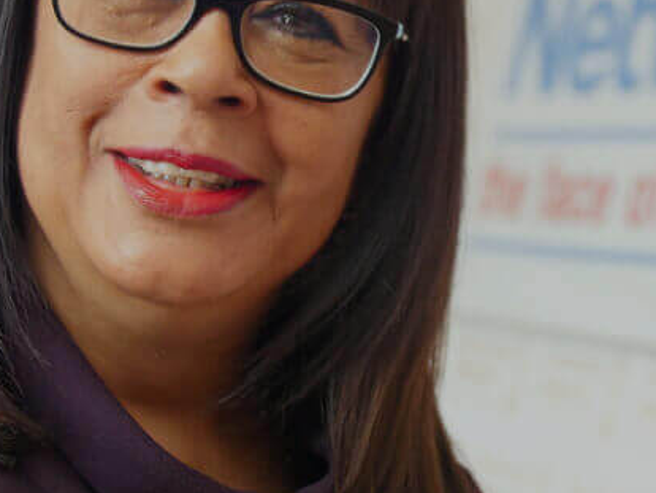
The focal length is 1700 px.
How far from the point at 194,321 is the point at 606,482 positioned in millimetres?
2162

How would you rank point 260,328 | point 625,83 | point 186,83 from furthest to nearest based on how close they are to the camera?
point 625,83, point 260,328, point 186,83

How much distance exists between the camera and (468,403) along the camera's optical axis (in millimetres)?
4088

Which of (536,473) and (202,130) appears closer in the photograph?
(202,130)

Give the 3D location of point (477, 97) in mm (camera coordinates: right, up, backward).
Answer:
(367, 366, -4157)

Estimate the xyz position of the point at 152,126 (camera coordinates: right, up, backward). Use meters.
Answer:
(-0.14, 0.10, -1.43)

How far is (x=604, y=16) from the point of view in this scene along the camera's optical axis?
150 inches

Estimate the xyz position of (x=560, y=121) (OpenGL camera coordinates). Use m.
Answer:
(0.53, 0.29, -3.86)

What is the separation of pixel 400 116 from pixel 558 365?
2.20 m

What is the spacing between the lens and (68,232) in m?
1.50

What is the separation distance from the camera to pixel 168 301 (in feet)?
4.89

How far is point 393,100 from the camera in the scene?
1.64 m

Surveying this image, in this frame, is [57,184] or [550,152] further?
[550,152]

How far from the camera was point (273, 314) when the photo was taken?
1.70m

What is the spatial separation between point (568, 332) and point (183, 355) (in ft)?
7.22

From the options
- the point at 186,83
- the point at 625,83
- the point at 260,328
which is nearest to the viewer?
the point at 186,83

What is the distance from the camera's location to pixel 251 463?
1.68 metres

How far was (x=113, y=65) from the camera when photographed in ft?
4.74

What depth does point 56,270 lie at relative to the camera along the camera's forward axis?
1545mm

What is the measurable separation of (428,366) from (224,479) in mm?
275

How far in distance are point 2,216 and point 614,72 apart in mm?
2409

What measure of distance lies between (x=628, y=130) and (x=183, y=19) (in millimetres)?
2321
